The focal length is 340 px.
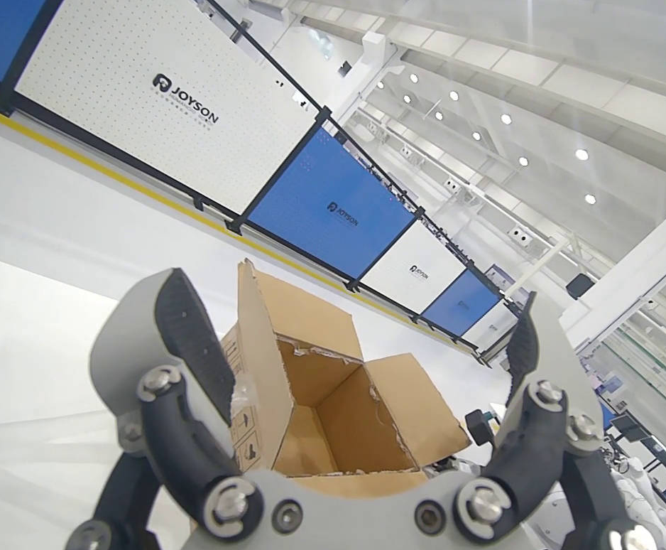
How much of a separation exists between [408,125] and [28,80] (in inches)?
417.41

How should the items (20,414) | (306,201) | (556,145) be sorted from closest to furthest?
(20,414), (306,201), (556,145)

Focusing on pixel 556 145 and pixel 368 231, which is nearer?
pixel 368 231

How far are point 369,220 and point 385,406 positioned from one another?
9.421ft

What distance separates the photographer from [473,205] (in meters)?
9.49

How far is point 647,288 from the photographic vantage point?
6.15 m

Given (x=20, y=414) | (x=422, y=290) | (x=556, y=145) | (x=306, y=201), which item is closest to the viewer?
(x=20, y=414)

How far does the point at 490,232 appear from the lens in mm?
9392

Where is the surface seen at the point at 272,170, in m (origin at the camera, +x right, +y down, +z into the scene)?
(-0.465, -0.807, 2.664)

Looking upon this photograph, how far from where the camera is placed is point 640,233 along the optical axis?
7879 millimetres

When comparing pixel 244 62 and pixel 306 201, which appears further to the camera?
pixel 306 201

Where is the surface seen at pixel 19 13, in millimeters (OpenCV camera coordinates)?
(-1596, -1319, 1682)

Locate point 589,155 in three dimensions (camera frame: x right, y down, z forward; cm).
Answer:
(667.9, -312.3, 818.7)

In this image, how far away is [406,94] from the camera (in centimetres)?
1087.4

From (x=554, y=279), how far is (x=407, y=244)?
695.1 centimetres

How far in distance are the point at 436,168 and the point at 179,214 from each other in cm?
892.7

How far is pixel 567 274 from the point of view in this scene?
27.919 feet

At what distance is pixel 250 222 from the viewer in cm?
287.2

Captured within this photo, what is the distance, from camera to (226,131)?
235.6 cm

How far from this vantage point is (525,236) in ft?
29.31

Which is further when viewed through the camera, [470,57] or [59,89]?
[470,57]

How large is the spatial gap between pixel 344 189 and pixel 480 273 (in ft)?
9.19

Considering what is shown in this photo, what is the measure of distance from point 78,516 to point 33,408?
138mm
